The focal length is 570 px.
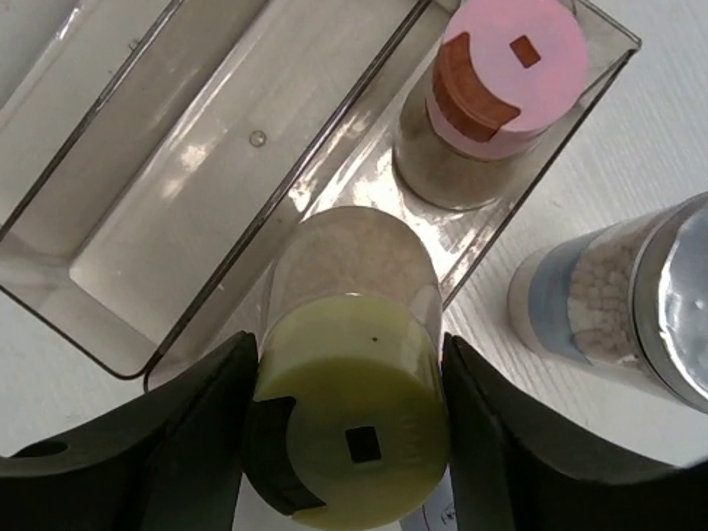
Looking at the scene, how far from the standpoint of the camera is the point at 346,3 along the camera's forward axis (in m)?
0.286

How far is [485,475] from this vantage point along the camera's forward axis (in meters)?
0.095

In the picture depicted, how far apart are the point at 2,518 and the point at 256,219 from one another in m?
0.178

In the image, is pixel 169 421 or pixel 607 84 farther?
pixel 607 84

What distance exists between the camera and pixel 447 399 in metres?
0.131

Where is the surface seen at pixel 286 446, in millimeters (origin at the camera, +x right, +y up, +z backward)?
(-14, -39, -120)

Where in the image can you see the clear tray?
(84, 218)

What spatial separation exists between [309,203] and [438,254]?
6.7 centimetres

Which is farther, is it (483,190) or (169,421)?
(483,190)

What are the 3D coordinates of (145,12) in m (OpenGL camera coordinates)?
(-0.105, 0.127, -0.292)

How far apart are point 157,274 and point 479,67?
7.31 inches

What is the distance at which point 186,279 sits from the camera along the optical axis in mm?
282

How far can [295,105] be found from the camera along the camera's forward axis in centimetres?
28.4

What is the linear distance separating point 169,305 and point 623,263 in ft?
0.689

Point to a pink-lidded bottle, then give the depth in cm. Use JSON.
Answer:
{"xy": [505, 73], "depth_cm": 17.1}

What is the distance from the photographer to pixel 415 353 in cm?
12.8

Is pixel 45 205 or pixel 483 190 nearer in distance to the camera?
pixel 483 190

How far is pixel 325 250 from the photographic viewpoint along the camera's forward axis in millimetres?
163

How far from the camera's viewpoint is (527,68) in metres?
0.171
